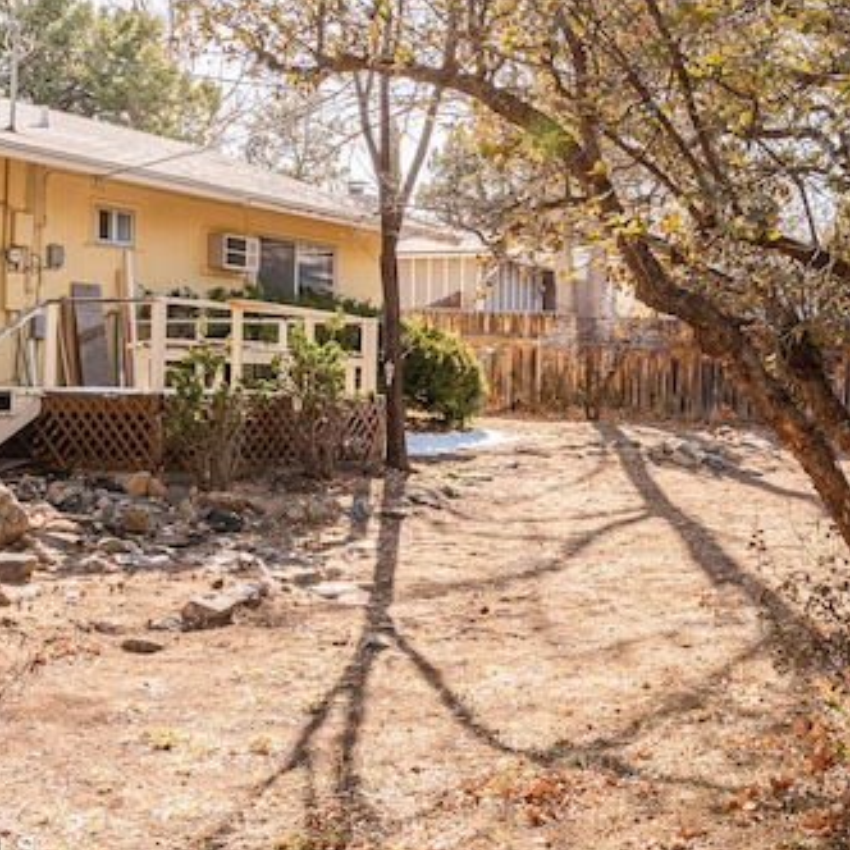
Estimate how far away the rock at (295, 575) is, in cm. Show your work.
Edge pixels: (270, 573), (321, 577)
Physical size ~ 34.4 cm
Size in pixels = sqrt((321 - 270)**2 + (577 - 573)**2) = 51 px
Focal length ~ 1180 px
Depth = focal length * physical size / size in pixels = 1180 * 34.4 / 51 = 795.9 cm
